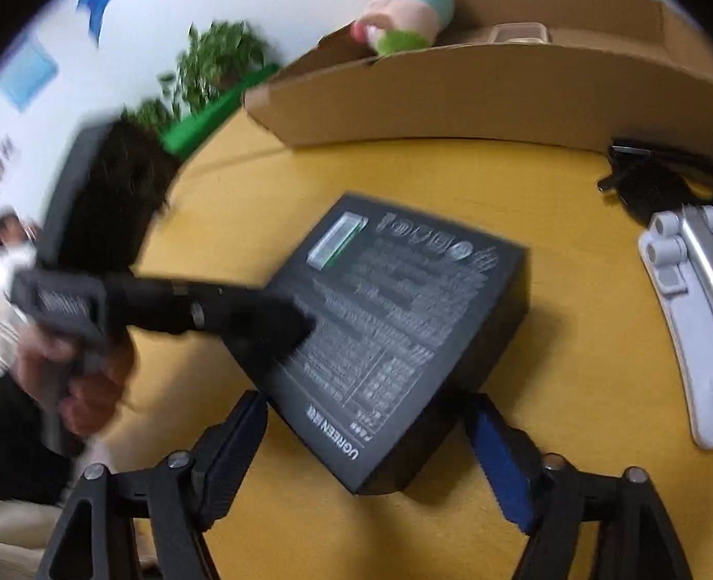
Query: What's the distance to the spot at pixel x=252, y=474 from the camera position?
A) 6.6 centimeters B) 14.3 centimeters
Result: B
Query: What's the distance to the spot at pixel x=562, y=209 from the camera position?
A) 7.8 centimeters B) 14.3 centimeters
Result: B
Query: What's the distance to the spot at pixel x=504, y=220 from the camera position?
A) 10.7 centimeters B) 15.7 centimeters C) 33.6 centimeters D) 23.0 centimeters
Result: B
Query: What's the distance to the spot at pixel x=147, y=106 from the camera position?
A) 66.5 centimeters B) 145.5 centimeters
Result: B
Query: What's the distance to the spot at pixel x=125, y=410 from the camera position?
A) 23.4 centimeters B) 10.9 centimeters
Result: A
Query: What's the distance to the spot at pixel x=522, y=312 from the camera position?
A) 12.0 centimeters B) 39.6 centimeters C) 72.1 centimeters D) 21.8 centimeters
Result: A
